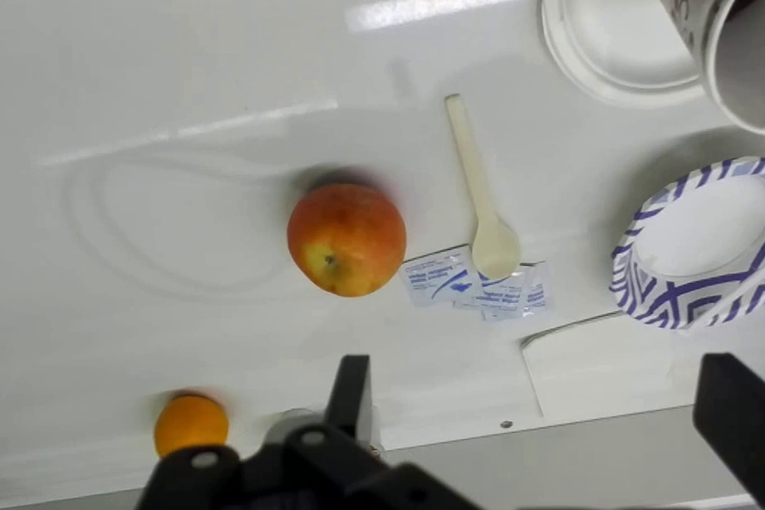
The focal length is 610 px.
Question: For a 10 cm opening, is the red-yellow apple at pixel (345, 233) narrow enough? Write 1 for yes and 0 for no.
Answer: 1

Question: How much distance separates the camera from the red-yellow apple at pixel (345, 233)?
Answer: 37.1 cm

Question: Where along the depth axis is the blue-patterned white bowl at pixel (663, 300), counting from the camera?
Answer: 47.4 cm

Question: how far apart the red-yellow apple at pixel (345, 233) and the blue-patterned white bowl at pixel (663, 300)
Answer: 25.8 cm

